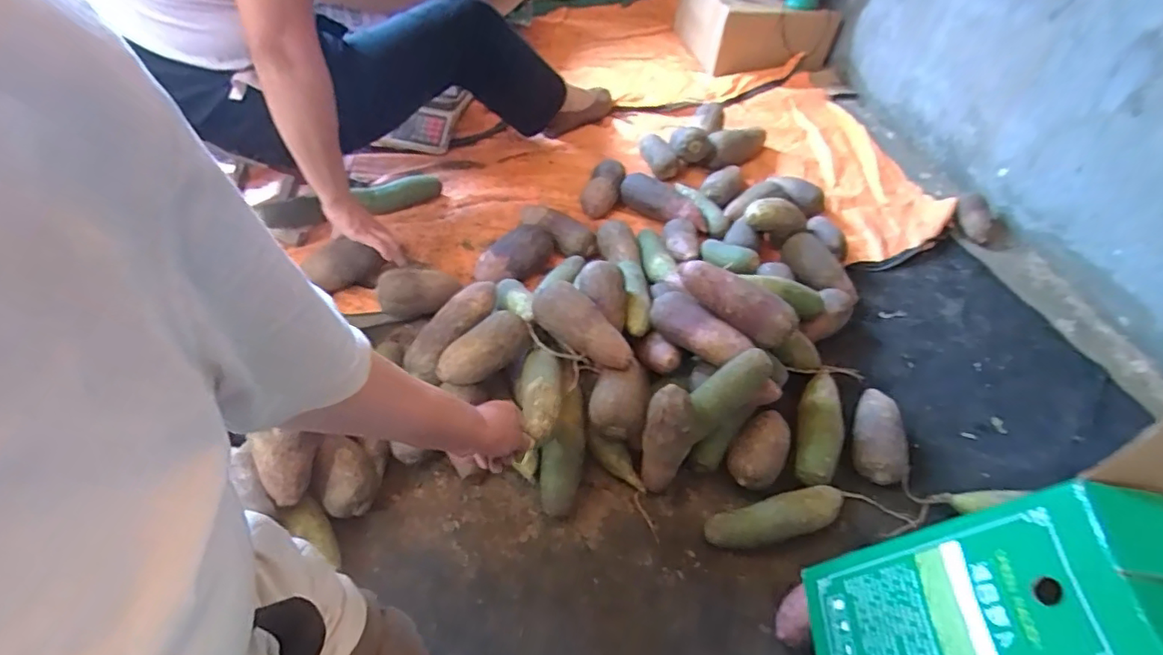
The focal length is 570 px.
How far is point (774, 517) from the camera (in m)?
0.744
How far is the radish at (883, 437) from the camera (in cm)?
85.2
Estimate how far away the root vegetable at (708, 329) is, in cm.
83.0
